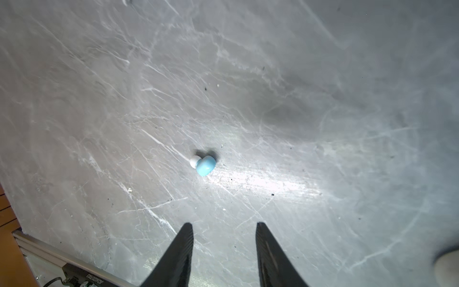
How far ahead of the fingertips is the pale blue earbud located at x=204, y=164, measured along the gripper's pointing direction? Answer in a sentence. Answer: Along the gripper's pointing direction, the pale blue earbud located at x=204, y=164 lies ahead of the fingertips by 0.065 meters.
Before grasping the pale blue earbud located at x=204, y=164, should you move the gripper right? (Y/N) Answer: N.
